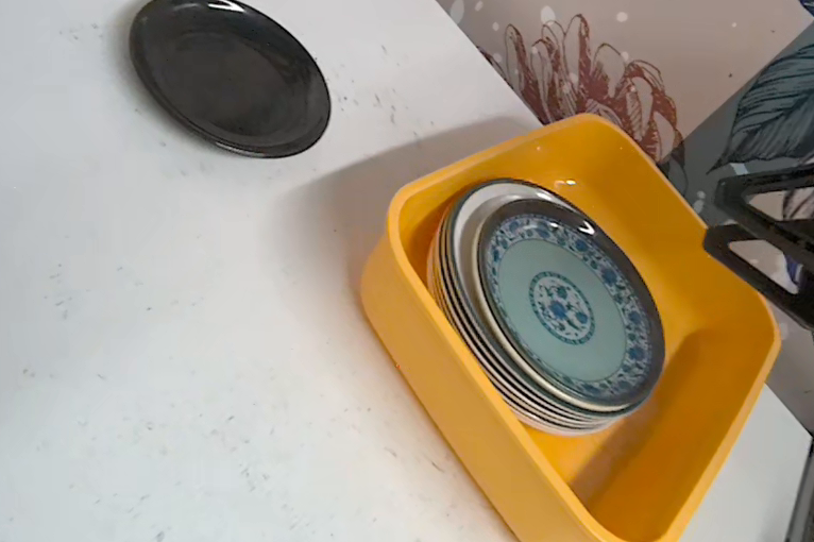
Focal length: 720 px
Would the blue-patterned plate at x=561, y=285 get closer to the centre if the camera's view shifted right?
Yes.
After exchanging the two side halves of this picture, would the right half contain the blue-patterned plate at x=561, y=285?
No.
